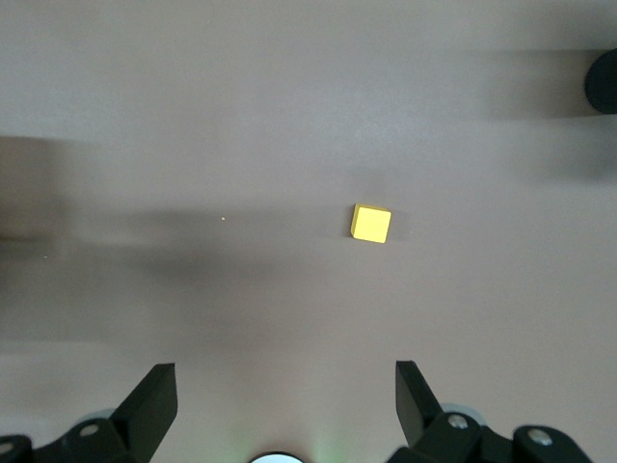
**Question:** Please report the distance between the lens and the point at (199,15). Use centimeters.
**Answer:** Depth: 55.4 cm.

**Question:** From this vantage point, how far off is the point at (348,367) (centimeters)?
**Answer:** About 66.6 cm from the camera.

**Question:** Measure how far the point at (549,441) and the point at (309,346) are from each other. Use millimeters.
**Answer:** Straight line: 588 mm.

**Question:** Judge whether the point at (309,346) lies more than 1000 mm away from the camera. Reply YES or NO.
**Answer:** NO

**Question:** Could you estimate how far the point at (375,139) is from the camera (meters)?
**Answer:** 0.587 m from the camera.

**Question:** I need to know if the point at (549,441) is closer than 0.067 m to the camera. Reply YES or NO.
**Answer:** NO

